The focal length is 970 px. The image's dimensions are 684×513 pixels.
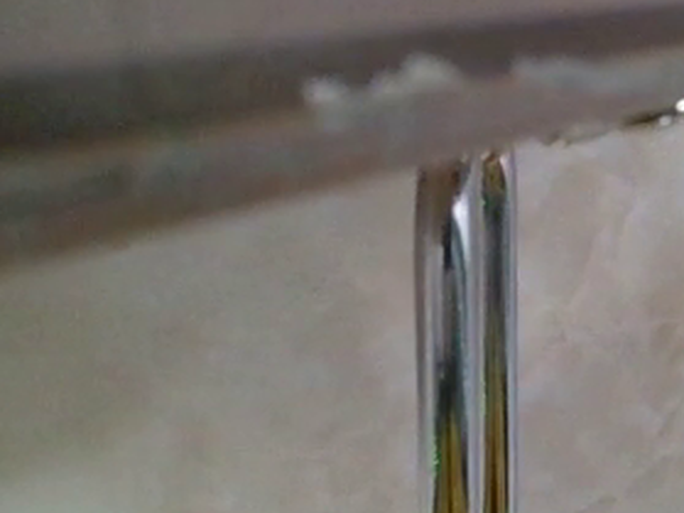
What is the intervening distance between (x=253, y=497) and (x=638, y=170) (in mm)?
100

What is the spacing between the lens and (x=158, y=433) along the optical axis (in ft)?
0.412

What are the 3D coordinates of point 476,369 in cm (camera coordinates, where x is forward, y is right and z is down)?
(6.5, 0.9, 0.8)

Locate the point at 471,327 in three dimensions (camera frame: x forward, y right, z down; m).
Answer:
(0.065, 0.009, 0.005)

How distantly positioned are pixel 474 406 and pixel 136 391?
6.6cm

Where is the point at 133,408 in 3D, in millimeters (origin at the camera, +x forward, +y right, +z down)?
(122, -25, 19)

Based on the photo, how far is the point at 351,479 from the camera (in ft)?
0.492

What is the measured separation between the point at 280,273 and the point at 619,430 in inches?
4.03

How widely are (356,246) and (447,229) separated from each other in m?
0.078

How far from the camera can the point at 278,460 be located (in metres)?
0.139

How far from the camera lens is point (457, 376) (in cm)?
6.5

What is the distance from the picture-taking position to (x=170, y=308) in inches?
4.85

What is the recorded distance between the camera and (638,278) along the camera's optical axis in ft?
0.640

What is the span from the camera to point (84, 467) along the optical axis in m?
0.120

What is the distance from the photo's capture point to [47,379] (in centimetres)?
11.4

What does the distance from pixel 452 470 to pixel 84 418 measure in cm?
6.4

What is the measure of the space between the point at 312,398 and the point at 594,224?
7.1cm

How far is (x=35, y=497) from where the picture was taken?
0.116 metres
